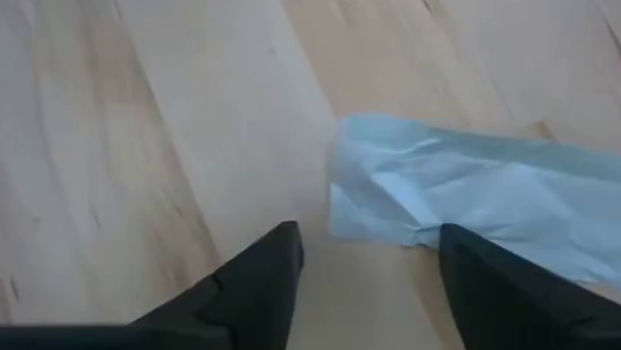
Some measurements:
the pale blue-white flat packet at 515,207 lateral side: Right
